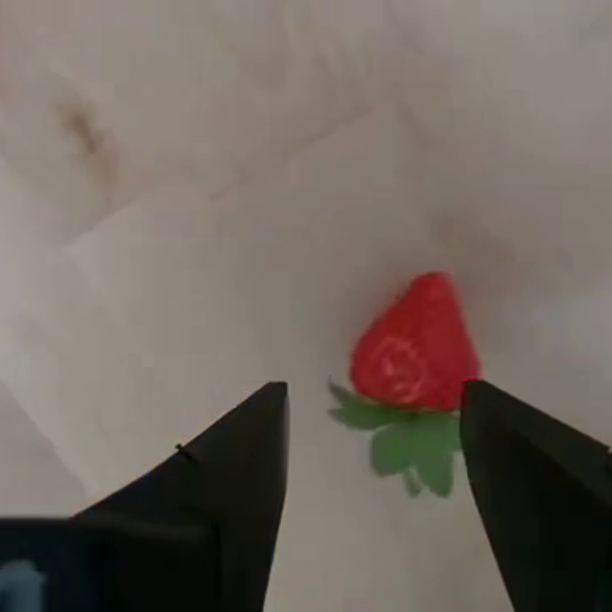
left or right to line up w/ the strawberry near x=415, y=345? Answer in JSON.
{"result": "right"}
How much up or down, in tool terms, separates the jaws' aim from the strawberry near x=415, y=345? (in mm) Answer in JSON. Positive means down.
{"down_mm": -2}
Ignoring left-right and up-down, how far ahead of the fingers along the tool axis is the strawberry near x=415, y=345? (in mm) Answer in JSON.
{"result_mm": 23}
